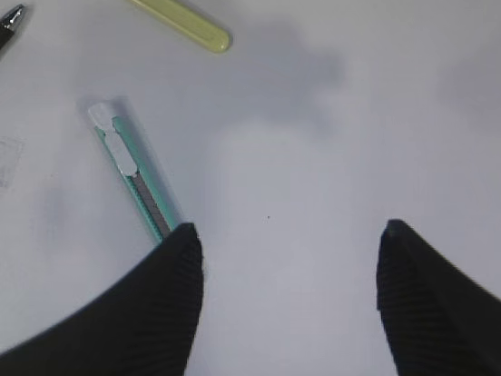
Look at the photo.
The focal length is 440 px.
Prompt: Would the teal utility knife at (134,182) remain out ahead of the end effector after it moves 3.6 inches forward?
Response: Yep.

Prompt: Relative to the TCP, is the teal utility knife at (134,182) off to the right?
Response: Nope.

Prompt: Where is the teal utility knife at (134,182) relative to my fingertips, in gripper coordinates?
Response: Left: 3.6 inches, down: 2.5 inches and forward: 5.6 inches.

